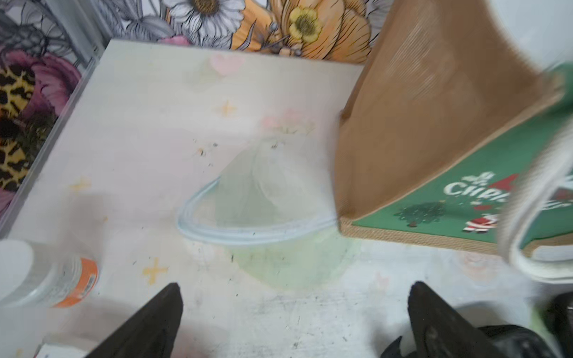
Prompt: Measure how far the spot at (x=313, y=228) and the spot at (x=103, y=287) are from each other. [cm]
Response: ~21.9 cm

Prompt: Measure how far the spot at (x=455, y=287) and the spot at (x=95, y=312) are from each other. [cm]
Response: ~37.8 cm

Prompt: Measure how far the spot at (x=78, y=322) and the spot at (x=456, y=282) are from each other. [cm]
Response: ~39.4 cm

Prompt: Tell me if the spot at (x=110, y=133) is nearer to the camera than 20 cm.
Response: No.

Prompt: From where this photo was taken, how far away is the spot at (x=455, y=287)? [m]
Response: That's 0.274 m.

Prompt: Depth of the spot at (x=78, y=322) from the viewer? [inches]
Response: The depth is 9.3 in.

